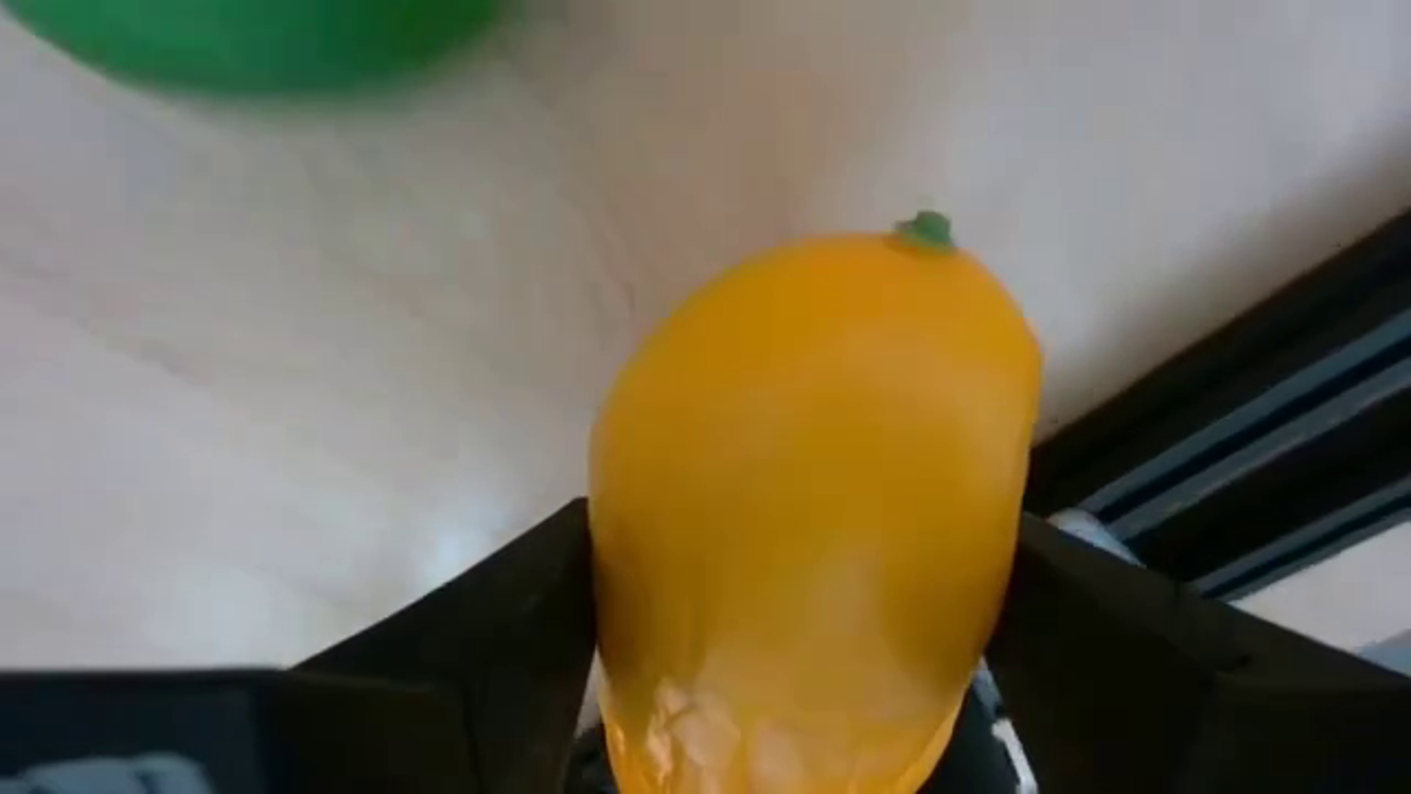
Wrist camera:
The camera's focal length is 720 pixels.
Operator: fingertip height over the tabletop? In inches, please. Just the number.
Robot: 2
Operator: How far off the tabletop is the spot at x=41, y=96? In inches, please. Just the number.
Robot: 0
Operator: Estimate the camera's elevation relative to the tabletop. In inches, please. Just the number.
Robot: 5
